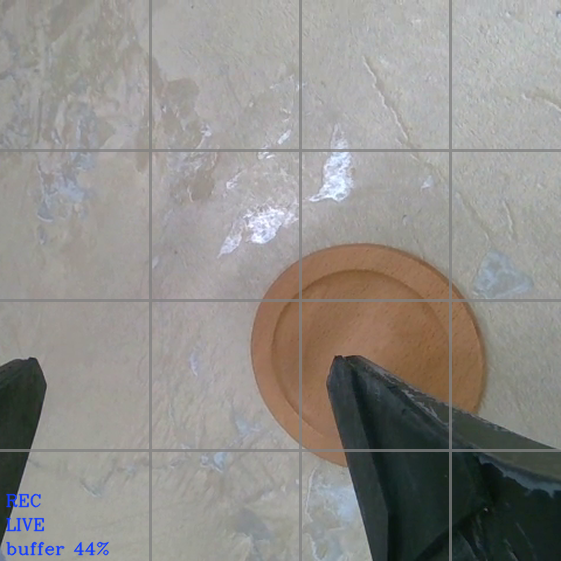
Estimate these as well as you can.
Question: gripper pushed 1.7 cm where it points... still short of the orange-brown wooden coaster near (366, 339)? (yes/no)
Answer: yes

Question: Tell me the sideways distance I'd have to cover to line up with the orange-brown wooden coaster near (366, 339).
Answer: right by 6.7 cm

